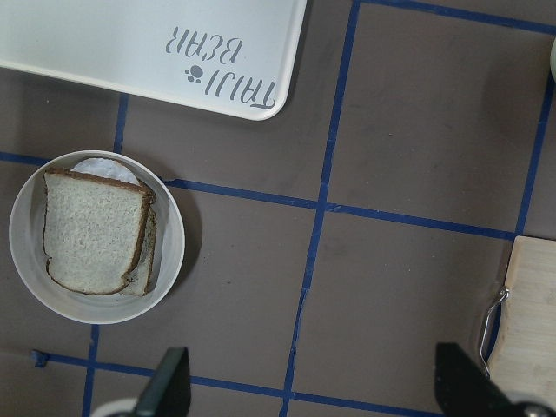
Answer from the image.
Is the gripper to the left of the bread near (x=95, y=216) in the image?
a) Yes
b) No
b) No

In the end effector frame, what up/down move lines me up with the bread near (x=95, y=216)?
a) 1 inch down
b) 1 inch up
b) 1 inch up

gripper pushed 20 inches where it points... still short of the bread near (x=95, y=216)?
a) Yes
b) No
b) No

